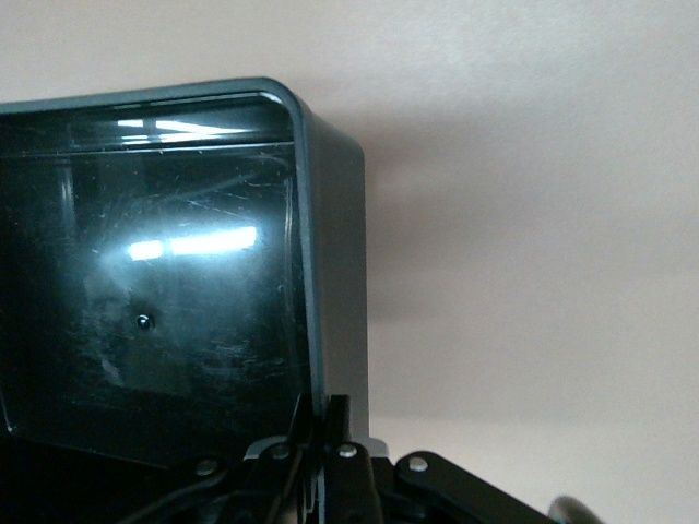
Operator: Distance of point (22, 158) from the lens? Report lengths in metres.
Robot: 0.278 meters
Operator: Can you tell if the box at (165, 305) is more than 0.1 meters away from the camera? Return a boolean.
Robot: True
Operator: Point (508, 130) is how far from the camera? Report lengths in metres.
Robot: 0.253 meters
